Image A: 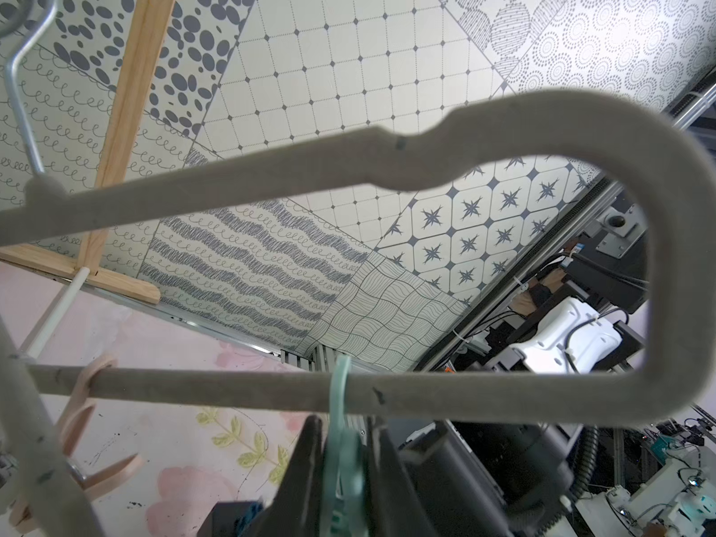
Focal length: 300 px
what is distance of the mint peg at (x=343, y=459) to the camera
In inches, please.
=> 2.9
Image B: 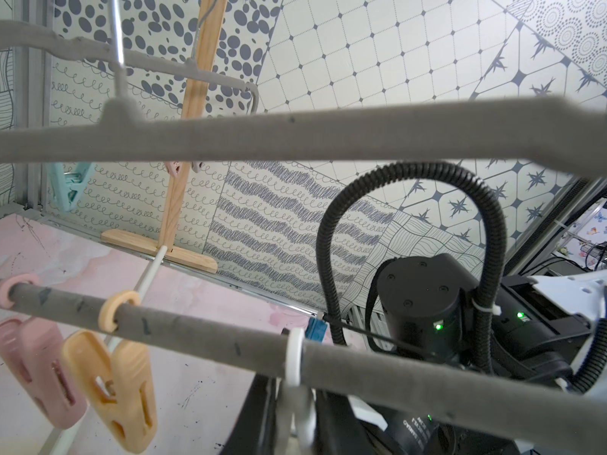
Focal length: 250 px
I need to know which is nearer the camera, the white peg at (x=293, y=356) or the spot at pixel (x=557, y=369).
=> white peg at (x=293, y=356)
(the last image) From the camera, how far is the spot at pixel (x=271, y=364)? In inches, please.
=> 2.9
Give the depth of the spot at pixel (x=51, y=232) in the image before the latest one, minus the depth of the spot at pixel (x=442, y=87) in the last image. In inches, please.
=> -14.2
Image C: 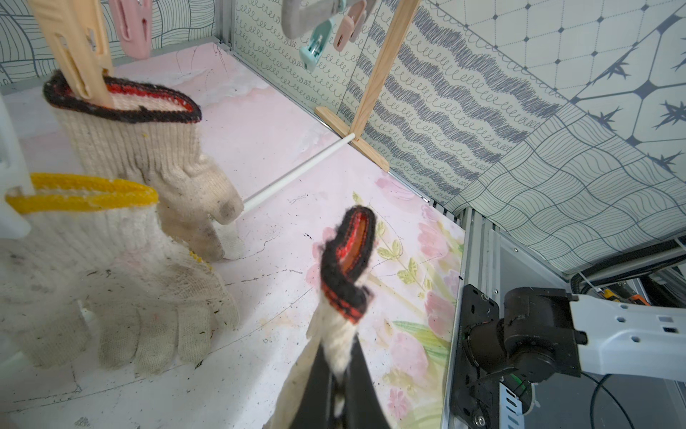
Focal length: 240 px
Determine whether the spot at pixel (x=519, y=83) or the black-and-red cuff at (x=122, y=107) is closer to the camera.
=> black-and-red cuff at (x=122, y=107)
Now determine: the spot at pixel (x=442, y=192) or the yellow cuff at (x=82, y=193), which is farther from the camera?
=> spot at pixel (x=442, y=192)
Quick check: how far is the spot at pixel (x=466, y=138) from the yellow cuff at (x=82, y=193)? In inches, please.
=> 22.3
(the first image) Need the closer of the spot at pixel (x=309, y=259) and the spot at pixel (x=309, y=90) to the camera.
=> spot at pixel (x=309, y=90)
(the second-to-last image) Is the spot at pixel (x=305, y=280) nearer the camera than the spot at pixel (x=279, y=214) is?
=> Nope.
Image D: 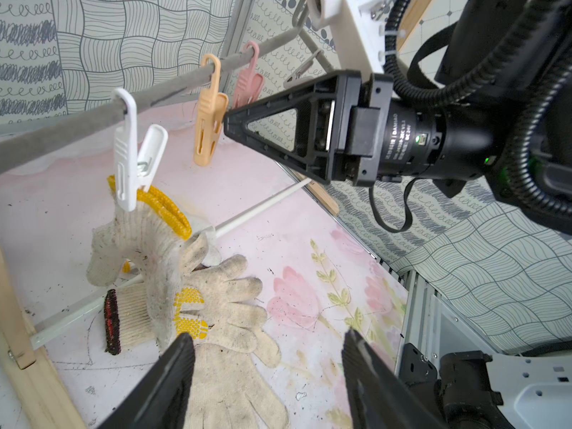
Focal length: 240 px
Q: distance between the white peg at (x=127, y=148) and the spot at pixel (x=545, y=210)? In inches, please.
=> 10.3
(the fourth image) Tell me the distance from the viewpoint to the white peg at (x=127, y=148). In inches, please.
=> 5.0
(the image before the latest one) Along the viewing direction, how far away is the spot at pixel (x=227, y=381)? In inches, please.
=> 10.0
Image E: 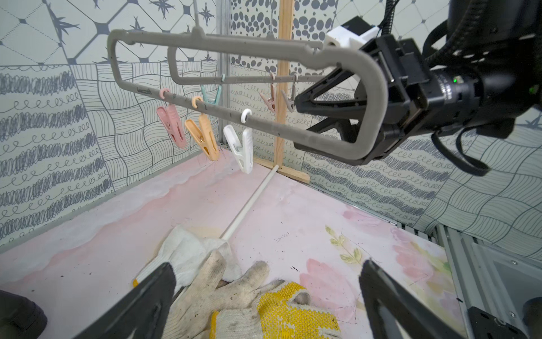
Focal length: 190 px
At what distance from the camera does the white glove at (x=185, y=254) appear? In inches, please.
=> 12.5
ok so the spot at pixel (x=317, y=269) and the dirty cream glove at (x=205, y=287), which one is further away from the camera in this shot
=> spot at pixel (x=317, y=269)
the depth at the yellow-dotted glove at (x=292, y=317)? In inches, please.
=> 10.7
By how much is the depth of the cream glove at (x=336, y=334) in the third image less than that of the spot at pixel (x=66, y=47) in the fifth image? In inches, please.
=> 10.2
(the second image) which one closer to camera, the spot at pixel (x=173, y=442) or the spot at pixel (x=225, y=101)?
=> spot at pixel (x=173, y=442)
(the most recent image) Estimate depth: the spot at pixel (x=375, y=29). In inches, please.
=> 7.9
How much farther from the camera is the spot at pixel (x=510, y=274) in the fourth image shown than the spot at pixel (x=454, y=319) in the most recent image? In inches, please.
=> 9.6
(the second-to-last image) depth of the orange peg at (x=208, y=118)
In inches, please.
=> 6.6
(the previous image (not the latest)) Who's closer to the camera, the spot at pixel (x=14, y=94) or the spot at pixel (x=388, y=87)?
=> spot at pixel (x=388, y=87)
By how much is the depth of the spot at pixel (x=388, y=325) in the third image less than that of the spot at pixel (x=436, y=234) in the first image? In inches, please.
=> 10.5
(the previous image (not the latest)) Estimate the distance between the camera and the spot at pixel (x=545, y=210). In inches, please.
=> 6.7
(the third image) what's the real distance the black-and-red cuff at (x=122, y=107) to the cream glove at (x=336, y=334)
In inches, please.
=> 6.3
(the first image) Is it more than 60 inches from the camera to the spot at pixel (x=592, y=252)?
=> Nope.
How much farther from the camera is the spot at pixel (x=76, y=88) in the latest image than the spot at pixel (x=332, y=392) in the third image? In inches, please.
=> 11.5
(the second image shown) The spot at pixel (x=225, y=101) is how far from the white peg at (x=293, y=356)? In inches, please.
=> 18.0
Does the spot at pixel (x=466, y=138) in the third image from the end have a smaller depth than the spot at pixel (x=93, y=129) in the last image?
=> Nope.
